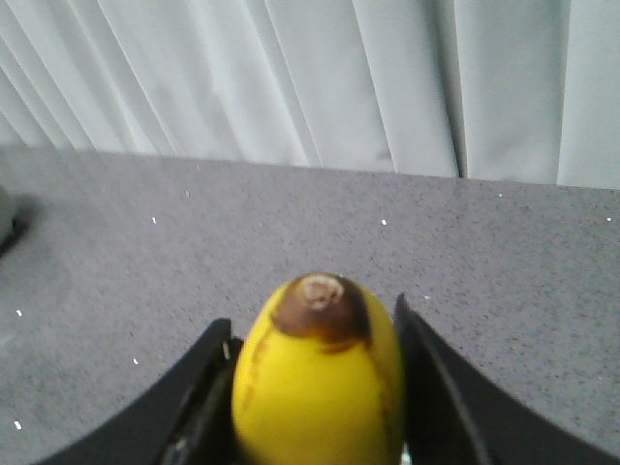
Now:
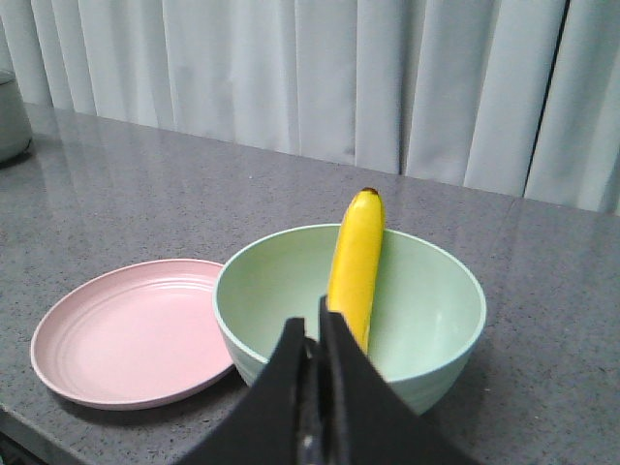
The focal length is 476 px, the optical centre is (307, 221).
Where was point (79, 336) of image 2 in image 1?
out of view
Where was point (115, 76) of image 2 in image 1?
[95, 106]
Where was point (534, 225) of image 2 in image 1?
out of view
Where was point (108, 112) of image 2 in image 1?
[105, 145]
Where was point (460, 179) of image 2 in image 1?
[552, 174]
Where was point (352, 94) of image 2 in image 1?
[368, 86]
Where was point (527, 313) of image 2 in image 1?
out of view
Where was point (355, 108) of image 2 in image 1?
[377, 104]
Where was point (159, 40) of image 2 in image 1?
[120, 59]
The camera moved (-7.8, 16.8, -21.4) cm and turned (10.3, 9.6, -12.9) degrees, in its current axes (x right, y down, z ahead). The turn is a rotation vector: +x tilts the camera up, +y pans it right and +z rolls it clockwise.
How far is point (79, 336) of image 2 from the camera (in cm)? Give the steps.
Same point in image 1: out of view, so can't triangulate
Estimated depth ≈ 43.8 cm
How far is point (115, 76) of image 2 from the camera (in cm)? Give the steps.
Same point in image 1: (95, 106)
Lens distortion: small
Corrected for the turn = (95, 106) rotated by (-10.3, -9.6, 12.9) degrees = (26, 132)
Shift in x = 26 − 115 = -89 px
Pixels from centre = 26 − 307 = -281 px
Depth = (focal length × move right − pixels from centre × move ahead) / shift = (476 × (-7.8) − (-281) × (-21.4)) / (-89) = (-3712.8 − 6013.4) / (-89) = -9726.2 / (-89) = 109.3 cm
